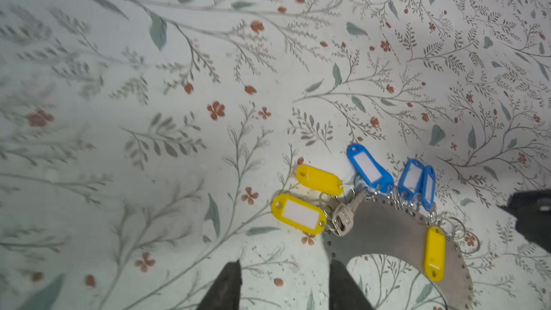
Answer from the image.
Which way the yellow key at pixel [436, 241] moves to reach the metal key at pixel [344, 212], left or right in the image: left.
In image terms, the vertical direction the white label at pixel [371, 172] must move to reach the yellow key at pixel [436, 241] is down.
Compared with the glossy yellow tag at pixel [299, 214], the yellow key at pixel [436, 241] sits to the right in the photo.
